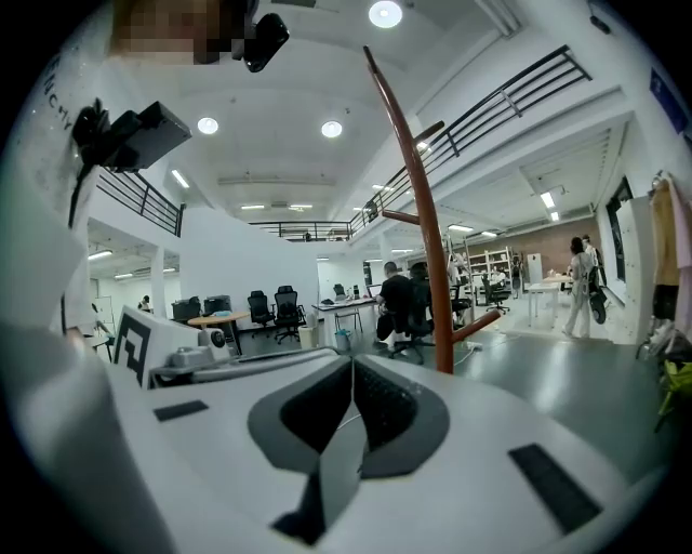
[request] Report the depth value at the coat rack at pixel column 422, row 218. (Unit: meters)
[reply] 0.274 m
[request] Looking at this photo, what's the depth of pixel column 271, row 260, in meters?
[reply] 4.297 m
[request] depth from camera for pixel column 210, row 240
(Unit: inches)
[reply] 136.5 in
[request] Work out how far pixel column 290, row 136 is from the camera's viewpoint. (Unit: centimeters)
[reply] 363.2 cm
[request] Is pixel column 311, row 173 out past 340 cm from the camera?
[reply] yes
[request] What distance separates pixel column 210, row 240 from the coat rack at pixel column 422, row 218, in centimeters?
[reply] 501.5 cm
